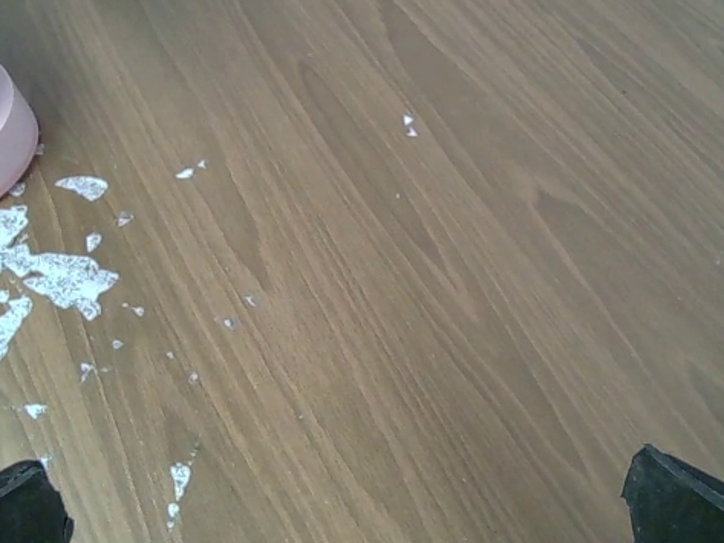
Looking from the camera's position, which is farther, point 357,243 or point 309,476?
point 357,243

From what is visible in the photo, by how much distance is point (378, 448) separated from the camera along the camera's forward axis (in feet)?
0.80

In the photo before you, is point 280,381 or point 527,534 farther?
point 280,381

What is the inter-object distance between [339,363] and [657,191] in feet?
0.62

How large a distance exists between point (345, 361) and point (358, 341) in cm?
1.1

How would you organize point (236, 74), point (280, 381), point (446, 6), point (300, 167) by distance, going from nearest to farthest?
1. point (280, 381)
2. point (300, 167)
3. point (236, 74)
4. point (446, 6)

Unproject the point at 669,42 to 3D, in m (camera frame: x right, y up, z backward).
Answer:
(0.189, 0.141, -0.375)

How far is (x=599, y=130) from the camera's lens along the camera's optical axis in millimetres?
336

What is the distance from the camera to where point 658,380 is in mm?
263

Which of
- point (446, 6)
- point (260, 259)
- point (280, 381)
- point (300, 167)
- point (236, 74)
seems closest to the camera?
point (280, 381)

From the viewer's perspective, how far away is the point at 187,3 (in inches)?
14.95

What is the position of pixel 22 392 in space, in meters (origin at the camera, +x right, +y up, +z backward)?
(-0.146, -0.052, -0.249)

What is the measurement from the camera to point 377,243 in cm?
29.3

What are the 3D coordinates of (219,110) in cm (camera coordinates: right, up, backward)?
(-8.0, 9.0, -33.4)

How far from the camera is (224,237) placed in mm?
292

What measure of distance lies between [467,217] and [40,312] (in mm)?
208

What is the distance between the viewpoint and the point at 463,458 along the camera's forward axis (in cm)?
24.3

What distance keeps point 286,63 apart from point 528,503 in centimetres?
26.9

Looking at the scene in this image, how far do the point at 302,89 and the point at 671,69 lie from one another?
219 millimetres

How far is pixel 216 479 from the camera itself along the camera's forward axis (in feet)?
0.77

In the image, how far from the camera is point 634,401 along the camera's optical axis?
0.26 metres

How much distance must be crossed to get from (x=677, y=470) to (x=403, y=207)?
22.9 cm

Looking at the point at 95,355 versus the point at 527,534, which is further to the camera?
the point at 95,355
